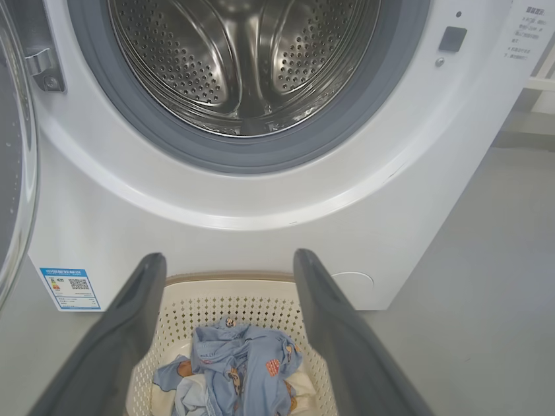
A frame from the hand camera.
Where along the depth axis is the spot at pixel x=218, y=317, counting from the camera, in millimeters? 495
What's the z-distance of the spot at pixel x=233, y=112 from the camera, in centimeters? 37.4
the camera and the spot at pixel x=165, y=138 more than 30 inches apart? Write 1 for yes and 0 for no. 0
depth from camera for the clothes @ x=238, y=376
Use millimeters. 395
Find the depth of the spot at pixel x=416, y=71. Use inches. 13.3
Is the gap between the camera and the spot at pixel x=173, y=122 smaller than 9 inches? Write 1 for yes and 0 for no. 0
